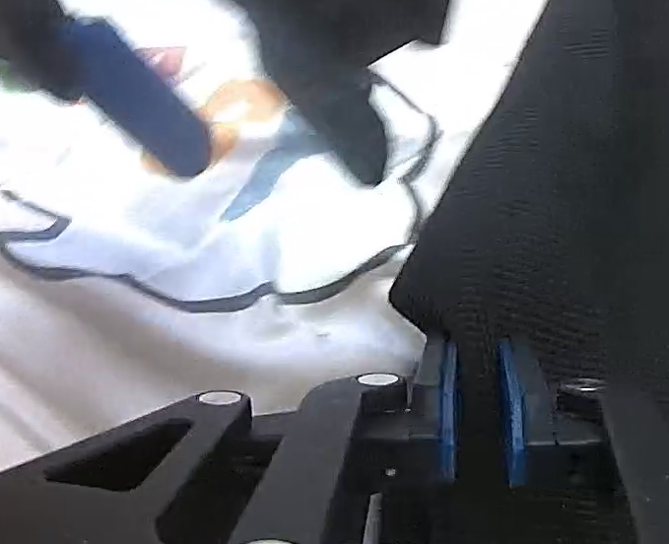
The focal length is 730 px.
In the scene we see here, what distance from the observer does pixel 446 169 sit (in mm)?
236

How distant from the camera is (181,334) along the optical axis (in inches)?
8.30

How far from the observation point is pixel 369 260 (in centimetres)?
22.1

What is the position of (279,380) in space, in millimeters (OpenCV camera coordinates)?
(-16, 31, 206)

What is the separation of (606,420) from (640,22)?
22.2 cm

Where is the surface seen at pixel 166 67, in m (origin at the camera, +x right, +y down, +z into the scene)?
(-0.062, -0.070, 0.249)

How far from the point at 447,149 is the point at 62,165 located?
13.0 cm

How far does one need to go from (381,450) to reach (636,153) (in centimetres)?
18.2

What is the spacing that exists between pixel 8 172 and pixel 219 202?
0.075 metres

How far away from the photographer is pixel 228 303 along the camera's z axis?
21.5 centimetres

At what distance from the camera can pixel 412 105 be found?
0.247 metres

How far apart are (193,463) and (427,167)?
0.173 metres

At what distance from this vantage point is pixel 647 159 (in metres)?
0.233

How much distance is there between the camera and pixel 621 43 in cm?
25.0

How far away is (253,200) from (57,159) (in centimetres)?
7.0

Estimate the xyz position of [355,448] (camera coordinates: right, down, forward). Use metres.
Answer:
(0.002, 0.021, 0.085)

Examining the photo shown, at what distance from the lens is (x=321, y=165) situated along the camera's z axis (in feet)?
0.764

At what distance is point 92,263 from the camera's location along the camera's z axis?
21.8 centimetres
